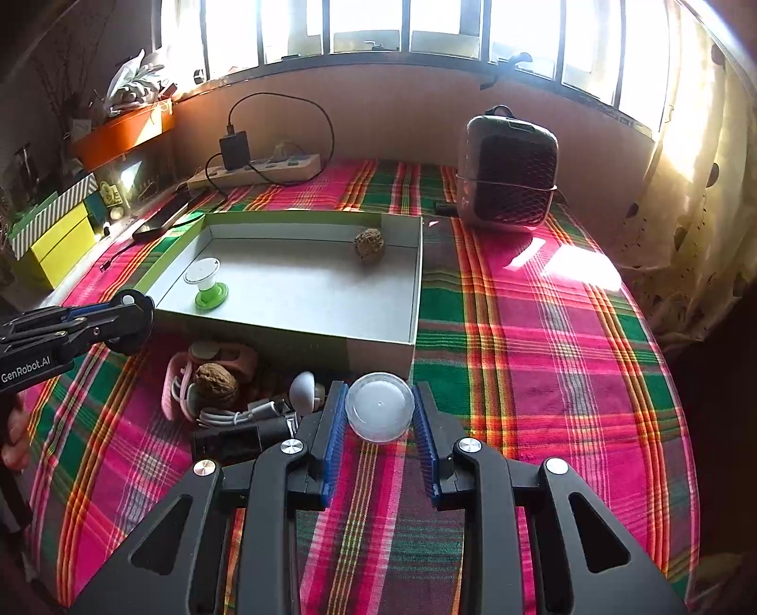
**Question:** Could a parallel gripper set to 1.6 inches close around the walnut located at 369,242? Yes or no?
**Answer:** yes

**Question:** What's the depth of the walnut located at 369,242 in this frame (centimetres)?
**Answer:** It's roughly 23.9 centimetres from the lens.

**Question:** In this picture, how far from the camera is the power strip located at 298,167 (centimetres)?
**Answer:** I'd say 40.4 centimetres.

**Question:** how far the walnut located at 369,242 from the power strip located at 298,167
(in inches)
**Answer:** Somewhere around 10.5 inches.

